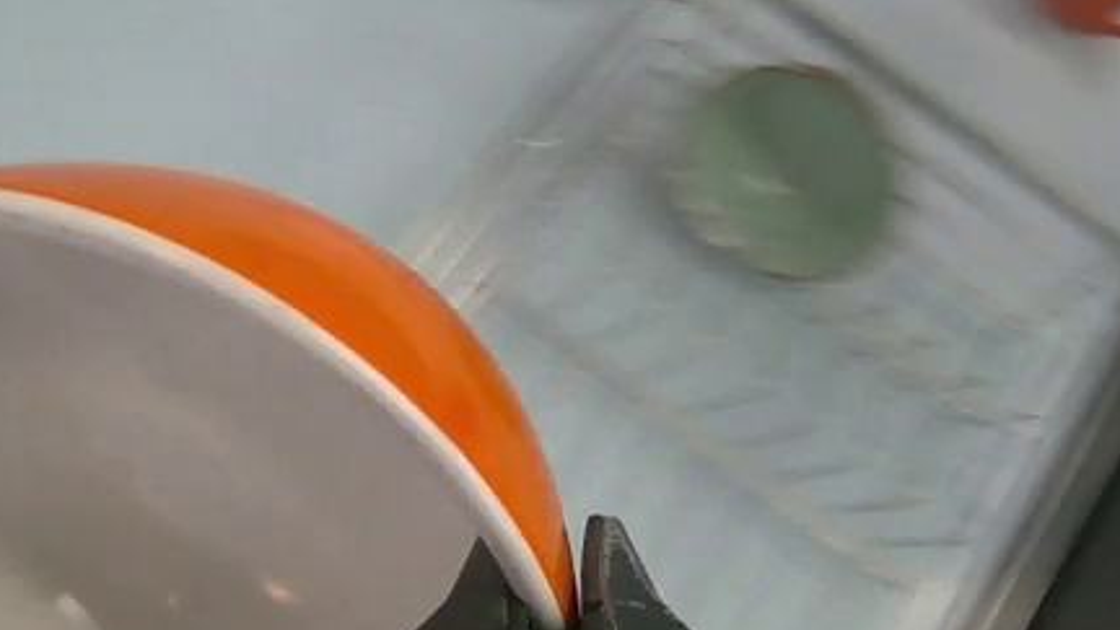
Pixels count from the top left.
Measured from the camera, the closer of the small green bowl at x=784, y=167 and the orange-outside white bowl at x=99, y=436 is the orange-outside white bowl.
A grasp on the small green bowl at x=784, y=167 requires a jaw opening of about 11.8 cm.
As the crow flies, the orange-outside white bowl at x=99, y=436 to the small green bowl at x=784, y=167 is 41.3 cm.
